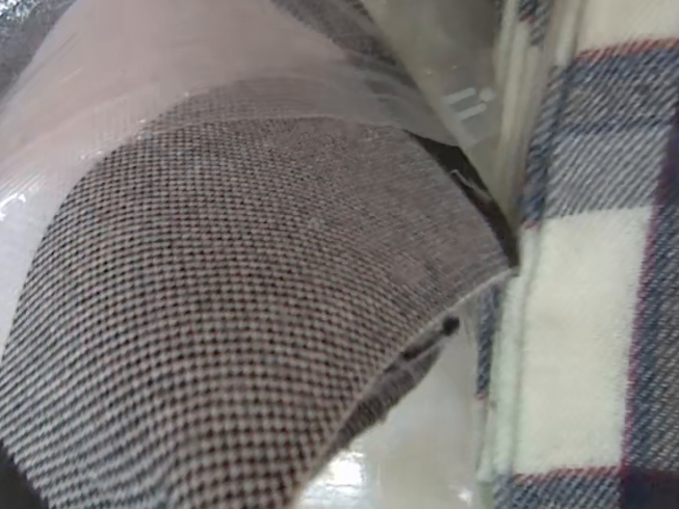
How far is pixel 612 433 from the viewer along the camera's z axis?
270 millimetres

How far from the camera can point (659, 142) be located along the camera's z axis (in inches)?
9.81

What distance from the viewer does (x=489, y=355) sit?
0.28 metres

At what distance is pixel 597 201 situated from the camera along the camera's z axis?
0.25 metres

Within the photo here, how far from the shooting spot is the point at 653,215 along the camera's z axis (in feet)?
0.84

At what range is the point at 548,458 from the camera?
26.8 centimetres

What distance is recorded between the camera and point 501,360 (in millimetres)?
263

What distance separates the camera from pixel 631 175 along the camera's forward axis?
25.1 cm

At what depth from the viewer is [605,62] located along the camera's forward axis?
0.24m
